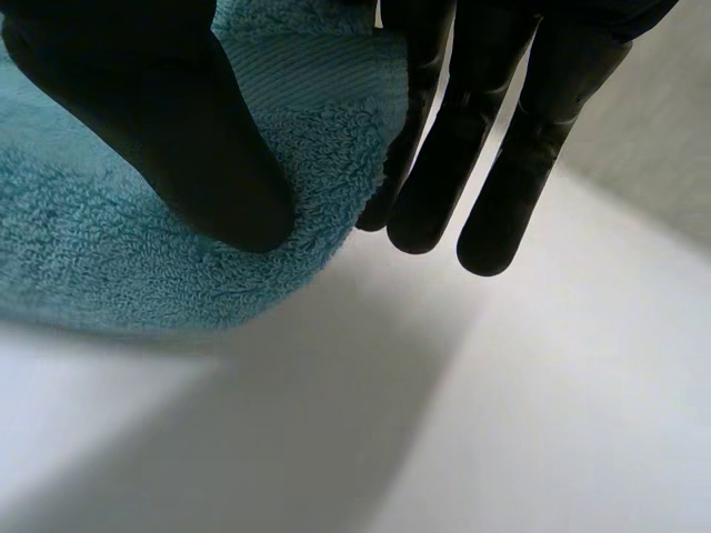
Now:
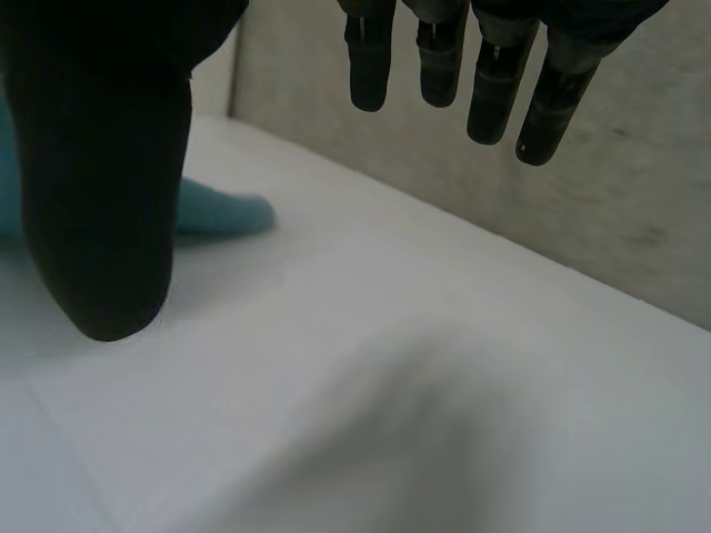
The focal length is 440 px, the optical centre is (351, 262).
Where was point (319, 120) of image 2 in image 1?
out of view
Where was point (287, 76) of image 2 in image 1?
out of view
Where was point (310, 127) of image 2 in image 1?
out of view
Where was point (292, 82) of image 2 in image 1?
out of view
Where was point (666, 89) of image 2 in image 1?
out of view
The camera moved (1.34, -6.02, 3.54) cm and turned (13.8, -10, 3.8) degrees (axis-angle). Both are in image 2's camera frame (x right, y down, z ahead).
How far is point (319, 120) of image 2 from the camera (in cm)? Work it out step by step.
Match in image 1: out of view, so can't triangulate
Estimated depth ≈ 77.3 cm
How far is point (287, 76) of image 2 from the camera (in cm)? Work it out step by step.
Match in image 1: out of view, so can't triangulate
Estimated depth ≈ 80.2 cm
